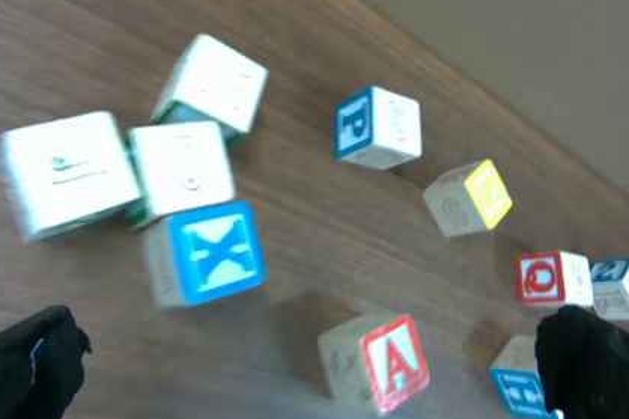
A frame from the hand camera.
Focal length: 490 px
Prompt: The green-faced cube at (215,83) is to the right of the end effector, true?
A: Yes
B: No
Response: B: No

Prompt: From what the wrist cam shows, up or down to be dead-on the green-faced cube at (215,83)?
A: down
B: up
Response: B: up

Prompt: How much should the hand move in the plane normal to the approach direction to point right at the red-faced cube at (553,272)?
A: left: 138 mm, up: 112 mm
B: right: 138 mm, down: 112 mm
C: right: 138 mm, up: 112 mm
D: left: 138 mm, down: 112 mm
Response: B: right: 138 mm, down: 112 mm

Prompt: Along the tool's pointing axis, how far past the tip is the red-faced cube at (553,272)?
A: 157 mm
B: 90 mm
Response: A: 157 mm

